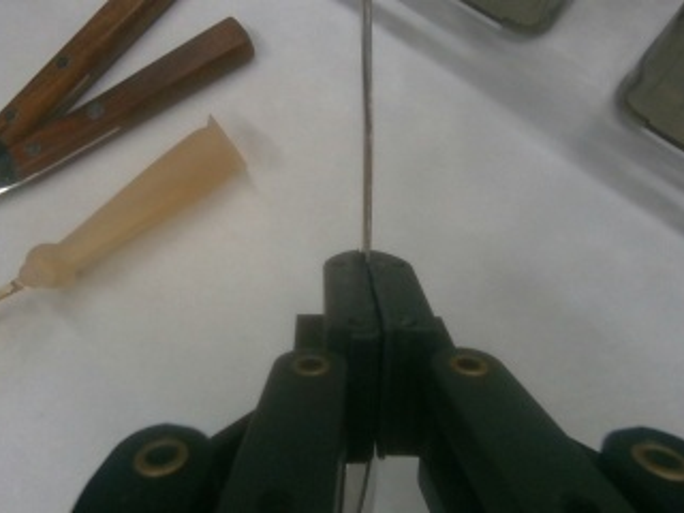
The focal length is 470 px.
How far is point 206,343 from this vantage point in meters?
0.15

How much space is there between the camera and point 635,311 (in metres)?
0.14

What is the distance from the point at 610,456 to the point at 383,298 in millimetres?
42

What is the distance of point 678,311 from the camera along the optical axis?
0.14m

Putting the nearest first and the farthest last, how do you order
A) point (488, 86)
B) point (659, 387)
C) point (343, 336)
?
point (343, 336)
point (659, 387)
point (488, 86)

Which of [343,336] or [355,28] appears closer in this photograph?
[343,336]

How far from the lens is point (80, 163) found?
171mm

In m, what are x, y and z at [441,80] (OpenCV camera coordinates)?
(0.035, -0.063, 0.166)

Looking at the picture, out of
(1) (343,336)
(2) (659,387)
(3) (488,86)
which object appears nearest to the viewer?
(1) (343,336)

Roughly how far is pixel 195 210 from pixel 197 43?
0.202ft

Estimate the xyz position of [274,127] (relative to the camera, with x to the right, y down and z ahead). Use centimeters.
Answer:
(-2.5, -4.7, 16.8)

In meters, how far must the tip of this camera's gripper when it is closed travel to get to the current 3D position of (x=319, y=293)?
0.04

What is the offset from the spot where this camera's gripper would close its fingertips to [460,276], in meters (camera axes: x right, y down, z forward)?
(0.034, 0.000, 0.037)

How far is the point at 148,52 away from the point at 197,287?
9.9cm

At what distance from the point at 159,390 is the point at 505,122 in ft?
0.48

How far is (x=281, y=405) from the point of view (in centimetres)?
6.1

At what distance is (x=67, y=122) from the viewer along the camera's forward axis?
6.44 inches

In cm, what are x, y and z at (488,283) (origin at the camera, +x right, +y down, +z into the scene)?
(4.6, 0.8, 14.8)

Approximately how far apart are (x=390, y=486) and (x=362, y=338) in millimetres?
74

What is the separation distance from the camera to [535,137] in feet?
0.52

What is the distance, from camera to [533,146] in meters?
0.16

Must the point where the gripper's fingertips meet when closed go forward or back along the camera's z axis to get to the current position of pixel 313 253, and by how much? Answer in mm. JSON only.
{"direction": "forward", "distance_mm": 43}

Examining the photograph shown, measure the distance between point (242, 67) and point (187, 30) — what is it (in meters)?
0.03

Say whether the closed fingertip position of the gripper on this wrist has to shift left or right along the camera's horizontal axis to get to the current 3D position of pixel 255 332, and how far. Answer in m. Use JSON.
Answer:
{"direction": "left", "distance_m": 0.032}

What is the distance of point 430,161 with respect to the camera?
15.9 cm

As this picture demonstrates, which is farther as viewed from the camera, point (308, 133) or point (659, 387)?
point (308, 133)

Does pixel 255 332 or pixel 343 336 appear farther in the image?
pixel 255 332
